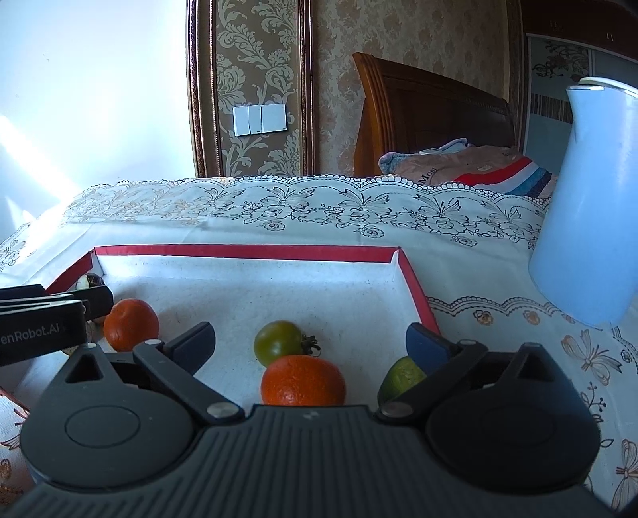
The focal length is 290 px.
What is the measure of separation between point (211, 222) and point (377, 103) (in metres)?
0.885

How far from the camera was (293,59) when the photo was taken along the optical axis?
81.3 cm

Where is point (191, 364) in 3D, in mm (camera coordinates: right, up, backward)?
(-45, -43, -101)

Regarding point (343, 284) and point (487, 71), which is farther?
point (487, 71)

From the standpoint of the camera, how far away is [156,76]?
640mm

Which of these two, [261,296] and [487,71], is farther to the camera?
[487,71]

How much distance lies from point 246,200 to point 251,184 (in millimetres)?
72

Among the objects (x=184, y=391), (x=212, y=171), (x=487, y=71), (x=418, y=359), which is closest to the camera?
(x=184, y=391)

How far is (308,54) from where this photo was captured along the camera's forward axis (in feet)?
2.719

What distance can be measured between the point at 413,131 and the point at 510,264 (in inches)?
40.27

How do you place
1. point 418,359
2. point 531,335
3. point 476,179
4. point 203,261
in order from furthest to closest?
point 476,179 → point 203,261 → point 531,335 → point 418,359

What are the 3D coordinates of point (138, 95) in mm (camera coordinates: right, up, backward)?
(-480, 439, -646)

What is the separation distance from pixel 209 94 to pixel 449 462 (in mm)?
879

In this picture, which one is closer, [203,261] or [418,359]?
[418,359]

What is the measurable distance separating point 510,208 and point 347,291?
38.2 cm

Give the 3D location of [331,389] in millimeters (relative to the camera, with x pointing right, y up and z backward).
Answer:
(10, -64, -128)

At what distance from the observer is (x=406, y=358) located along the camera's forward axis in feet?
0.505

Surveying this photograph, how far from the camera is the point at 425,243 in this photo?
0.326 metres

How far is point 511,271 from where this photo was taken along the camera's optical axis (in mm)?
274

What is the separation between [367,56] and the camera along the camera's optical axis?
0.973 m

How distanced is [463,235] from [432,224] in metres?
0.048

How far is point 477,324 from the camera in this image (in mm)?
209

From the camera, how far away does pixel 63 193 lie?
0.636 meters
